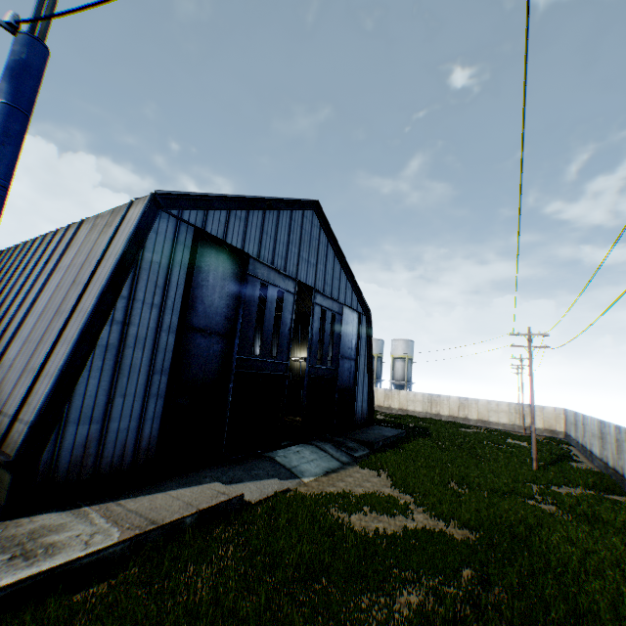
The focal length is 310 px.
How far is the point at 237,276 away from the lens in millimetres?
16984

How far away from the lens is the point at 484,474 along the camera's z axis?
59.7 ft

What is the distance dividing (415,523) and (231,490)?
7.11 m

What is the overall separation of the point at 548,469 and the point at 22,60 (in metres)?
28.5

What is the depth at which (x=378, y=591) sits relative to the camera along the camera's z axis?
780 centimetres

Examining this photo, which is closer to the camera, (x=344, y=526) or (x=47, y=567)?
(x=47, y=567)

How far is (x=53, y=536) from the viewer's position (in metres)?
7.86

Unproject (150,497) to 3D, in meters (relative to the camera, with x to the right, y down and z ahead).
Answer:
(-5.49, 6.22, 10.55)

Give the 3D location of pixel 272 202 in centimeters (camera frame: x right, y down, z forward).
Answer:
(-237, -644, 1831)

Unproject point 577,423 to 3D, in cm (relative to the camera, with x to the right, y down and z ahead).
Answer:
(2576, 1071, 3047)

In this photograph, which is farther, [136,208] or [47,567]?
[136,208]

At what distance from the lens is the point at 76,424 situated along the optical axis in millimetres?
10141

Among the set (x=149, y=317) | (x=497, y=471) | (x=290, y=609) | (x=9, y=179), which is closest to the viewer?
(x=9, y=179)

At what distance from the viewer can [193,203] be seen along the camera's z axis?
14.1 m

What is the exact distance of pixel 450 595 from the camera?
7.65 m

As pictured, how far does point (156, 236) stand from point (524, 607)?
1615 cm

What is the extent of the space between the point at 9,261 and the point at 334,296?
21.4 metres

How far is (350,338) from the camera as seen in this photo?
27859 mm

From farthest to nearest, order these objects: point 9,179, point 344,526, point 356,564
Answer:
point 344,526 → point 356,564 → point 9,179

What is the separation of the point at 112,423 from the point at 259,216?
12303 mm

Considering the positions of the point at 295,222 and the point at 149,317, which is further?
the point at 295,222

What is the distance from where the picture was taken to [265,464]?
51.4ft

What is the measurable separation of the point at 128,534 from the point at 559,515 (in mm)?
16155
